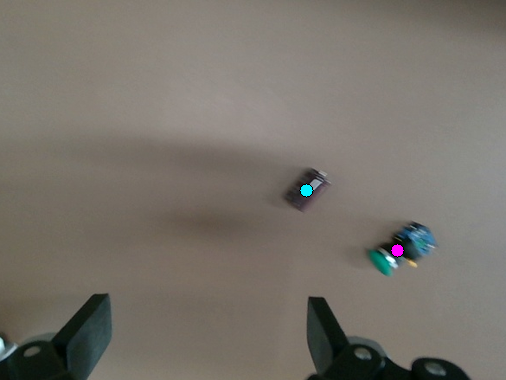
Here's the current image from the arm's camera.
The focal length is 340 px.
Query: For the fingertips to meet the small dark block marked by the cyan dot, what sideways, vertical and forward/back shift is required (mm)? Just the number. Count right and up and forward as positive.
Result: [104, 19, 259]
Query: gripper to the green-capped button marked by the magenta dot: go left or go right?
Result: right
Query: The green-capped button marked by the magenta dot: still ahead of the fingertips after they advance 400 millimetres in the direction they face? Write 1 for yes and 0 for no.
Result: 0
